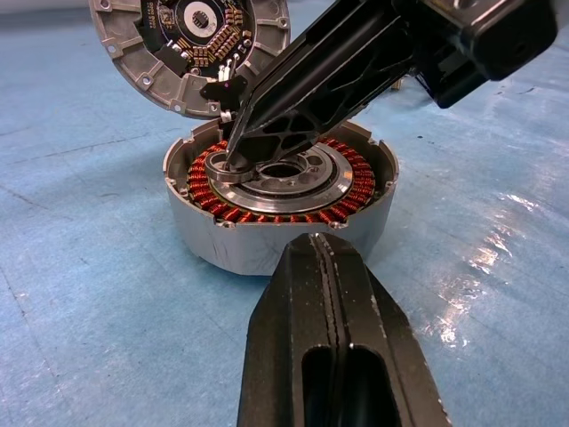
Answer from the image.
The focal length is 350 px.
> Distance between pixel <463, 129> and pixel <189, 307> please
A: 9 inches
B: 13 inches
A
> From this vantage point, how far off is pixel <436, 67>?
A: 3 inches
B: 4 inches
C: 6 inches
B
> How far is pixel <252, 111> from me, looking through this camera?
A: 5 inches
B: 9 inches
A
> What depth would a depth sensor at the camera report for pixel <195, 286>?
A: 5 inches
B: 4 inches
A
> How far is pixel <195, 286> from pixel <252, 111>?
A: 4 inches
B: 12 inches
C: 3 inches
D: 7 inches
C
